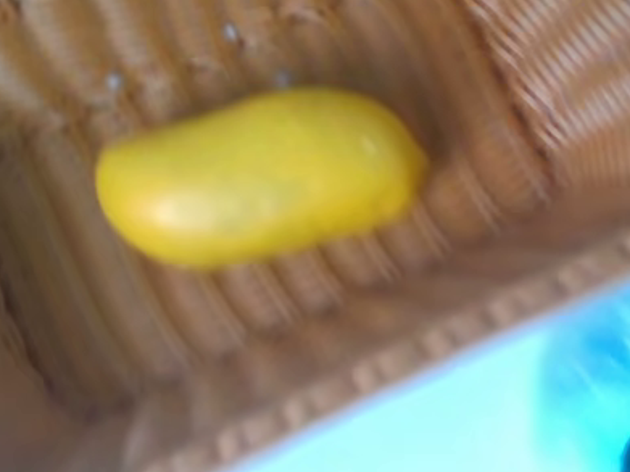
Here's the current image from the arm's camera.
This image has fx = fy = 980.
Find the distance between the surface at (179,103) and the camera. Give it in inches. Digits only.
16.9
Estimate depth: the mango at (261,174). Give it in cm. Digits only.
37.7
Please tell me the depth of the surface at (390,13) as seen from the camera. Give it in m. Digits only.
0.442
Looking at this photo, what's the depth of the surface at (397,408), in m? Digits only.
0.411
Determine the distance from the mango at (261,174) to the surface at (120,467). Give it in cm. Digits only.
12.3
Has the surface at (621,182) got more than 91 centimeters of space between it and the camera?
No.
